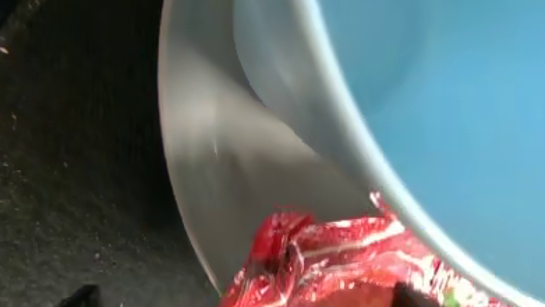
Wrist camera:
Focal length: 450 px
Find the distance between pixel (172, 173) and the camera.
4 in.
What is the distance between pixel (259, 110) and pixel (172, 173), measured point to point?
1 in.
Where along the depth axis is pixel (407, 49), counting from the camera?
5 in.
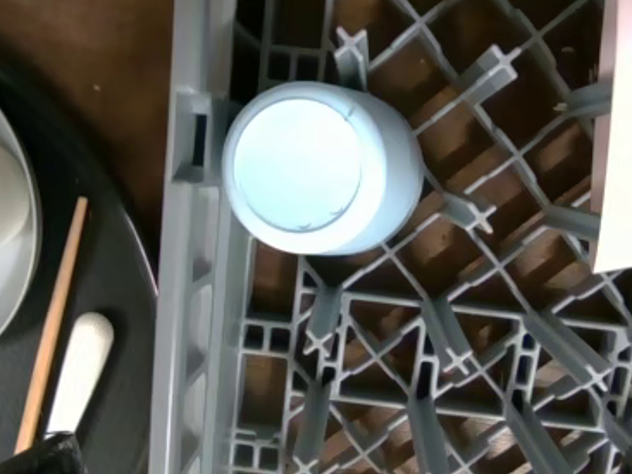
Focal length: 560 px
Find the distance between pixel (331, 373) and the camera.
11 in.
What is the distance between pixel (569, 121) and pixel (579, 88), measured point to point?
1 in.
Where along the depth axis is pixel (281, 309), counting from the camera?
12 in.
